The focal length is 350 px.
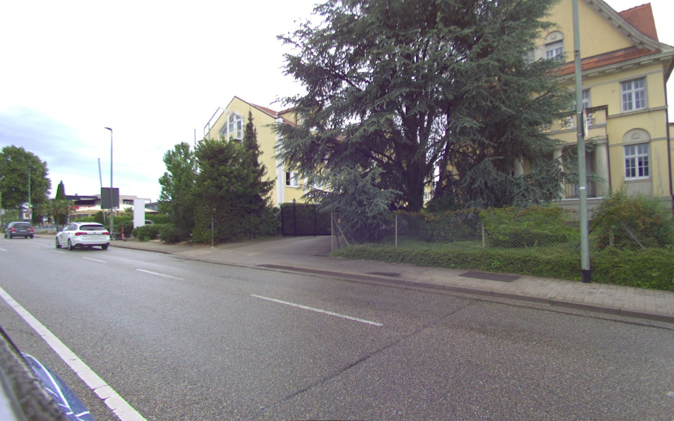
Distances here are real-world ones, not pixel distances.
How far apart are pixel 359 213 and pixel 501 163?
626cm

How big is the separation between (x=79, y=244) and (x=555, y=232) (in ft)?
66.7

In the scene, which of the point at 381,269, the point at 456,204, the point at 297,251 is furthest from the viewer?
the point at 297,251

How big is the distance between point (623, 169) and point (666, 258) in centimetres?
1400

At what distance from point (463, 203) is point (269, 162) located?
2473 cm

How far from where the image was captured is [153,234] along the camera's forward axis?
24329mm

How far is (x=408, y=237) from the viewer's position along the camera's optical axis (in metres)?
14.4

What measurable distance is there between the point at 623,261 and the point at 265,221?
1734 cm

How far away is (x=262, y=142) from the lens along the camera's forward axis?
117 feet

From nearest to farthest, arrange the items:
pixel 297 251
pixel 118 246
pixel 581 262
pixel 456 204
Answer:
pixel 581 262 < pixel 456 204 < pixel 297 251 < pixel 118 246

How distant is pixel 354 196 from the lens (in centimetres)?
1192

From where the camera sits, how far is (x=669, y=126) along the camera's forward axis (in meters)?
16.8

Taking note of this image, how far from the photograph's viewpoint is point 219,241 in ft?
62.3

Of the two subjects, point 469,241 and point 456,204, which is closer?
point 469,241

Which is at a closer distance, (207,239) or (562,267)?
(562,267)

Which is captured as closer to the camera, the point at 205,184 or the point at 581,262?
the point at 581,262

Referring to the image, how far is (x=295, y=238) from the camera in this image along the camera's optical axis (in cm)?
2158

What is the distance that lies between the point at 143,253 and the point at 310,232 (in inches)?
410

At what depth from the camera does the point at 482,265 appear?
9.22m

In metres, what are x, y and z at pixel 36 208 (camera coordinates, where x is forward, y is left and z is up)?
(58.90, 49.67, 0.20)

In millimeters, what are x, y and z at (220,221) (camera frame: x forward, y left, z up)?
(19045, 6070, -670)

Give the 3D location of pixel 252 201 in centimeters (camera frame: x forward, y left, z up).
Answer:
(2109, 476, 48)

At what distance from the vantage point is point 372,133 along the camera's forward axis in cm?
1199
